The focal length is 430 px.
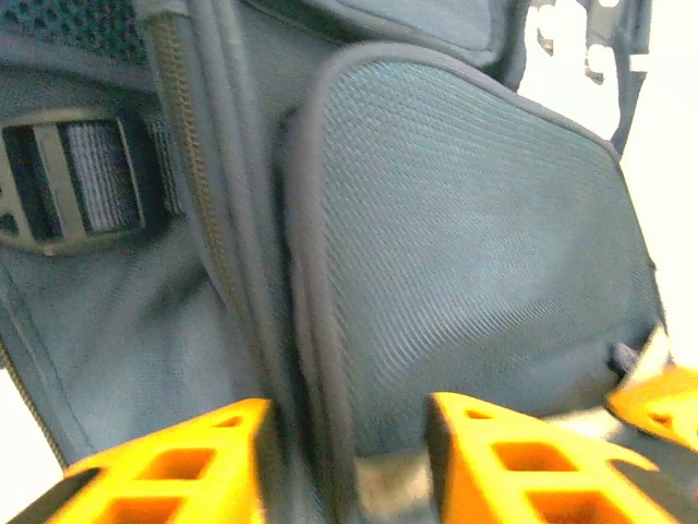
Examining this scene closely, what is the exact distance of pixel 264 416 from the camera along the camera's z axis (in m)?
0.082

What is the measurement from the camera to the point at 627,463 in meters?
0.061

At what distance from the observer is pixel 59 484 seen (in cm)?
6.0

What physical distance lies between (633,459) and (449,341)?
5.8 cm

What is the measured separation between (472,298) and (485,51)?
3.69 inches

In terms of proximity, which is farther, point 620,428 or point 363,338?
point 620,428

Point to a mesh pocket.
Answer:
(469, 251)

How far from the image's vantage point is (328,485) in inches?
3.49

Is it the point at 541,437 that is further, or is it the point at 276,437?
the point at 276,437

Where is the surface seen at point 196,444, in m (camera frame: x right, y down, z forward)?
(-0.025, 0.031, 0.071)

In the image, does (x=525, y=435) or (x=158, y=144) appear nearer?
(x=525, y=435)

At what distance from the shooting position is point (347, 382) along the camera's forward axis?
0.293ft

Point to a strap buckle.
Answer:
(65, 180)

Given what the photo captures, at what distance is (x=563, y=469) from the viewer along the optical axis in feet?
0.209

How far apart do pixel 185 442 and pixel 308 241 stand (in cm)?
4.2

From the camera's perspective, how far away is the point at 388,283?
0.104 meters

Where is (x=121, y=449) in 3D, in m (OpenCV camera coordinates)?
(-0.037, 0.032, 0.070)

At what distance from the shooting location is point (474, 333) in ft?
0.414

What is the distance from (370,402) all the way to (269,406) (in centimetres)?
2.2
